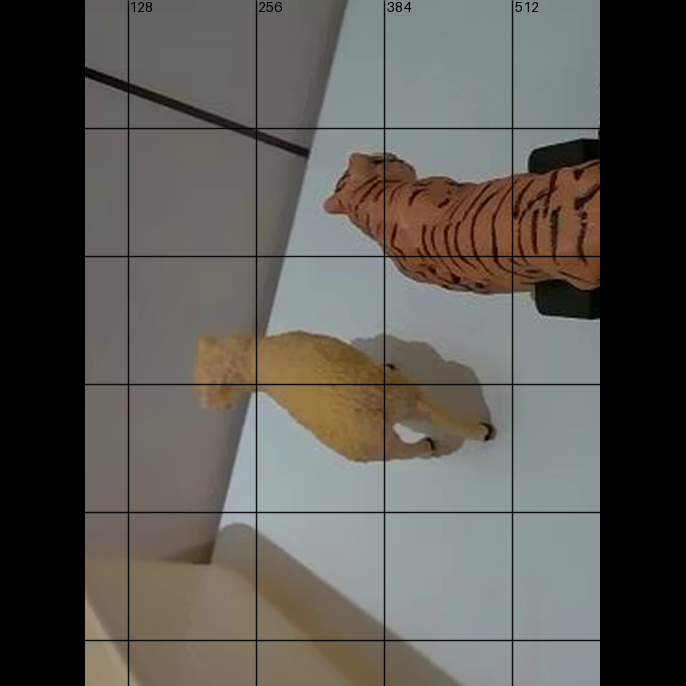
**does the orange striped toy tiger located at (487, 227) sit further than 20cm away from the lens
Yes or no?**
no

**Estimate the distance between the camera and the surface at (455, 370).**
25.8cm

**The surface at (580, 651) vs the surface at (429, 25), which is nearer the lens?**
the surface at (580, 651)

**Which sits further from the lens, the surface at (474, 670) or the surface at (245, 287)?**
the surface at (245, 287)

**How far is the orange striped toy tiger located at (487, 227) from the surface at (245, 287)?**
23.2cm

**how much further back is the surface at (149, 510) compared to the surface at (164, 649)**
12.9cm

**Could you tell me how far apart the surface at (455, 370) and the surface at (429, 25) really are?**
16.1cm

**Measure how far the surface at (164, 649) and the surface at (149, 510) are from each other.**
13.5cm

